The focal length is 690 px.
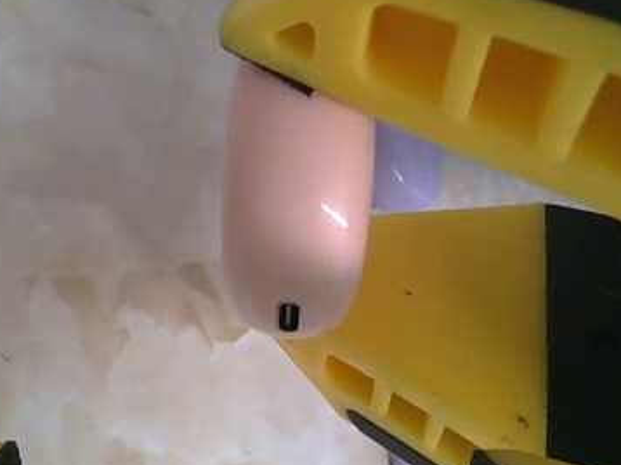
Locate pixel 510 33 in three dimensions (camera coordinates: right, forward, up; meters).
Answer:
(0.018, 0.065, 0.018)

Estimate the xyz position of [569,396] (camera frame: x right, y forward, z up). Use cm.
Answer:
(4.2, 11.7, -2.7)

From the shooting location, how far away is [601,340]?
0.408 feet

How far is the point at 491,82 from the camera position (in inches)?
2.95

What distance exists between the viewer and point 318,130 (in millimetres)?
86

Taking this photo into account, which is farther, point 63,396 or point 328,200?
point 63,396

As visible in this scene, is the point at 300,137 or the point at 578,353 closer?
the point at 300,137

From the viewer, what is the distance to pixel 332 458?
0.198m

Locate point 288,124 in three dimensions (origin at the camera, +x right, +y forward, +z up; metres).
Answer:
(-0.003, 0.085, 0.014)

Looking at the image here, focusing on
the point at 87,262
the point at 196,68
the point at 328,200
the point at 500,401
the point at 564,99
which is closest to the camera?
the point at 564,99

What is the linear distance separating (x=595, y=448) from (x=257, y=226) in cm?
6.6

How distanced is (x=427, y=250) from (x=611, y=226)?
0.127 feet

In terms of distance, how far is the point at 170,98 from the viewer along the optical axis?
6.78 inches

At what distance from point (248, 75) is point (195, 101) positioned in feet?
0.315

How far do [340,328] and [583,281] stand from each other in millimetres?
47

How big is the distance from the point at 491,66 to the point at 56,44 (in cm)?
10.5

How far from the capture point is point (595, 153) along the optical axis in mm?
70

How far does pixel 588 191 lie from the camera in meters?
0.071

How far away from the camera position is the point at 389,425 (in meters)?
0.128

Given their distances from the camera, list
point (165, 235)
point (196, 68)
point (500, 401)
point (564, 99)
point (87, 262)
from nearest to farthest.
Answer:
point (564, 99) → point (500, 401) → point (87, 262) → point (165, 235) → point (196, 68)

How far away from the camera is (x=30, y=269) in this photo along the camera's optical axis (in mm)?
128

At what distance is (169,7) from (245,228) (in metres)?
0.111

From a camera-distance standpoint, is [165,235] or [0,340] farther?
[165,235]
